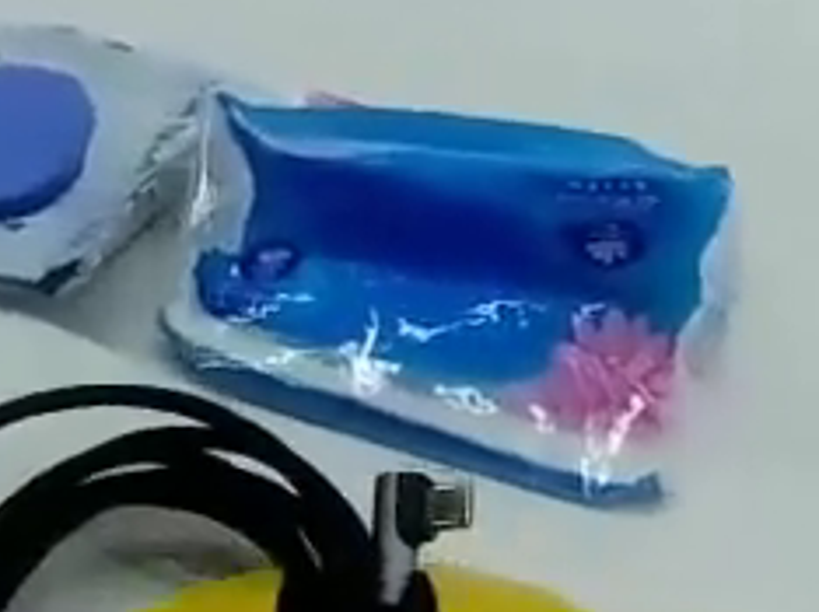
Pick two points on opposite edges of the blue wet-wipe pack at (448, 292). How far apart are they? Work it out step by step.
Physical size ≈ 8.1 cm
Edges: (409, 449), (492, 117)
Apparent size = √((492 − 409)² + (449 − 117)²) = 342 px
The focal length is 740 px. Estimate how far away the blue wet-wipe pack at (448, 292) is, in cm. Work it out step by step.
Depth = focal length × physical size / apparent size = 740 × 8.1 / 342 = 17.5 cm
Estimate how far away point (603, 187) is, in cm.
16.0
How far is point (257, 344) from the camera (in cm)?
17.8
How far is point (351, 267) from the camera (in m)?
0.19
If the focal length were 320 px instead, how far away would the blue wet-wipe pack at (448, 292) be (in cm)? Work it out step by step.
Depth = focal length × physical size / apparent size = 320 × 8.1 / 342 = 7.6 cm
